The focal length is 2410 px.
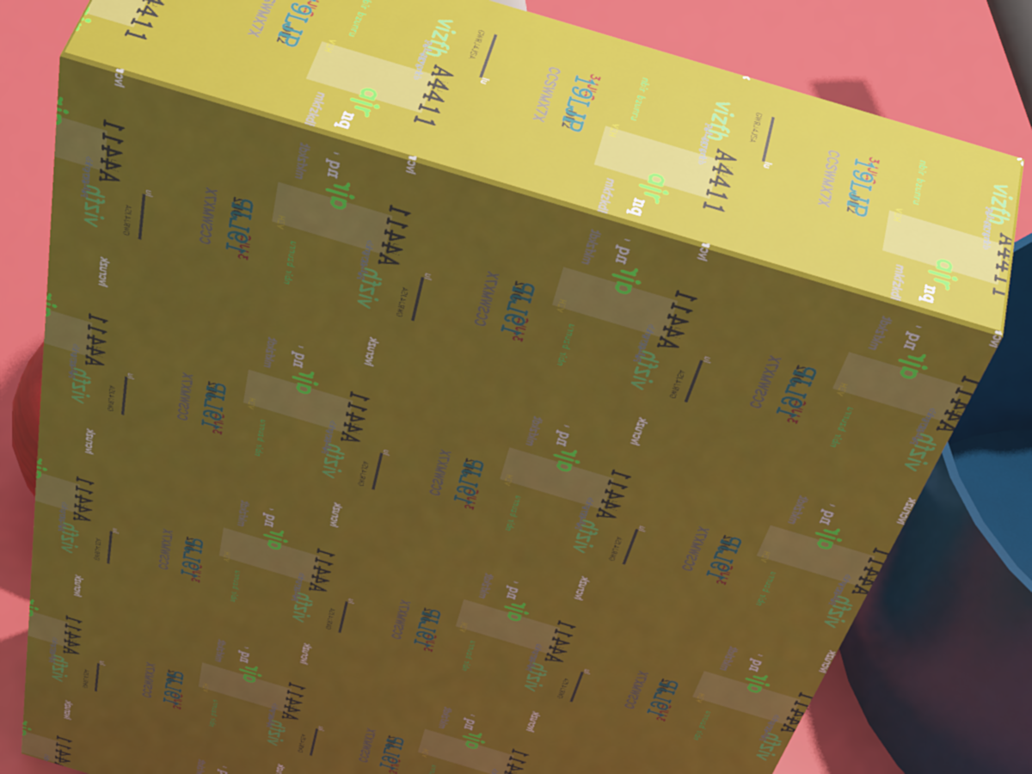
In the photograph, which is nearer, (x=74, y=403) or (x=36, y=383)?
(x=74, y=403)

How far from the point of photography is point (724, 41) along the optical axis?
1.001 m

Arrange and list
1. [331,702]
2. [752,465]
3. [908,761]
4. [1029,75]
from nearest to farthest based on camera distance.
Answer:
[752,465]
[331,702]
[908,761]
[1029,75]

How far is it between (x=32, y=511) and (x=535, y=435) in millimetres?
276

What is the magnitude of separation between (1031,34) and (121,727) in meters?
0.392

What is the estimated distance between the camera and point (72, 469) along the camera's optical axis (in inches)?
24.38

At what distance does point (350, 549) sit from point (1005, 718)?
23.2cm

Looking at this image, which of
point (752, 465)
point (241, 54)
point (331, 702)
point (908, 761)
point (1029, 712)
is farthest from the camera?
point (908, 761)

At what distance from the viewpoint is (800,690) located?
24.41 inches

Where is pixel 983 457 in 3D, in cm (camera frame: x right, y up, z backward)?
(17.0, -2.6, -87.6)

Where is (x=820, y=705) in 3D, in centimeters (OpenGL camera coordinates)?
(10.1, -10.6, -79.9)

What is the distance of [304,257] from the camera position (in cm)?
54.1

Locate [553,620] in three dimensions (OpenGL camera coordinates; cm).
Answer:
(1.0, -6.0, -62.1)

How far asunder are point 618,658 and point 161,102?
0.201m

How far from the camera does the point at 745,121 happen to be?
537 millimetres

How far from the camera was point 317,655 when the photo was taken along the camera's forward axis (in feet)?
2.157

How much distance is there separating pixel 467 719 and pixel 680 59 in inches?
8.26

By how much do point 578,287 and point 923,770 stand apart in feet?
1.026

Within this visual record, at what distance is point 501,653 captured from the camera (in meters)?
0.637

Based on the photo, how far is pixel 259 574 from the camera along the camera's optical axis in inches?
25.02

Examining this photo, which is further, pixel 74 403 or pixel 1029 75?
pixel 1029 75

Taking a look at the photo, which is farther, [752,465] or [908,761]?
[908,761]

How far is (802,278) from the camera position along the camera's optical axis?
511 millimetres
